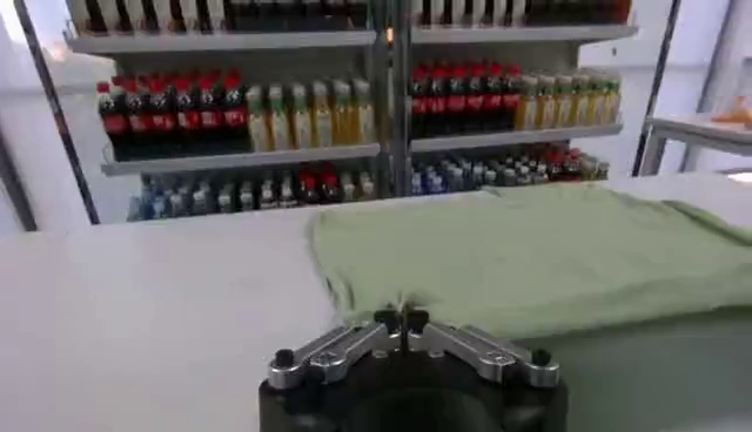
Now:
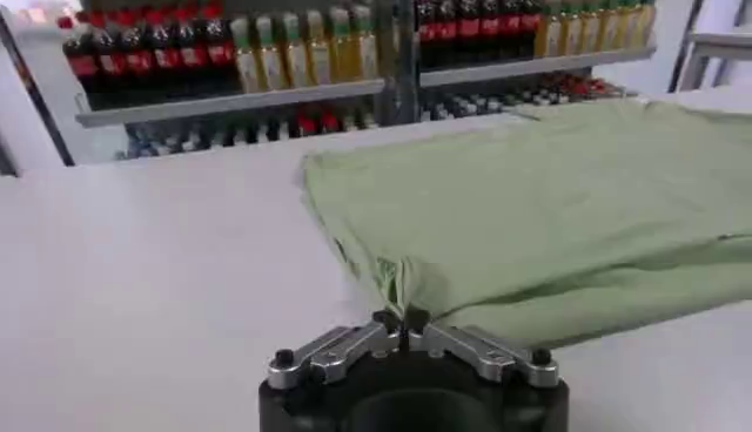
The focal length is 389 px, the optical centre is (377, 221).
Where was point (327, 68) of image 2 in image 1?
[329, 133]
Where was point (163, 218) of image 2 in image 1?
[190, 273]
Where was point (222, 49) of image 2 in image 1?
[237, 114]
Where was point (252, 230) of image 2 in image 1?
[260, 286]
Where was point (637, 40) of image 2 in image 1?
[606, 119]
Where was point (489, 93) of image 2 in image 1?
[475, 158]
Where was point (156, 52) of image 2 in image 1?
[179, 114]
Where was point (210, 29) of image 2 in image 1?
[228, 97]
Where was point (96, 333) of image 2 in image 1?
[146, 362]
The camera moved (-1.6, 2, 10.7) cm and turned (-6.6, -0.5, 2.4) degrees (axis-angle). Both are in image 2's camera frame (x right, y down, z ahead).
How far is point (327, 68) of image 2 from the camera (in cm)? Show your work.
In image 1: (329, 133)
Lens distortion: small
Corrected for the turn = (329, 133) rotated by (6.6, 0.5, -2.4) degrees = (326, 87)
Disparity in y = 87 − 68 = 19 px
Pixels from centre = 87 − 221 = -134 px
Depth = (focal length × move down − pixels from centre × move ahead) ÷ disparity = (389 × 2 − (-134) × 10.7) ÷ 19 = (778 − (-1433.8)) ÷ 19 = 2211.8 ÷ 19 = 116.4 cm
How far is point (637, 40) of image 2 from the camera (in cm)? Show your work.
In image 1: (606, 119)
Lens distortion: small
Corrected for the turn = (606, 119) rotated by (6.6, 0.5, -2.4) degrees = (614, 59)
Disparity in x = 614 − 637 = -23 px
Pixels from centre = 614 − 377 = 237 px
Depth = (focal length × move right − pixels from centre × move ahead) ÷ disparity = (389 × (-1.6) − 237 × 10.7) ÷ (-23) = (-622.4 − 2535.9) ÷ (-23) = -3158.3 ÷ (-23) = 137.3 cm
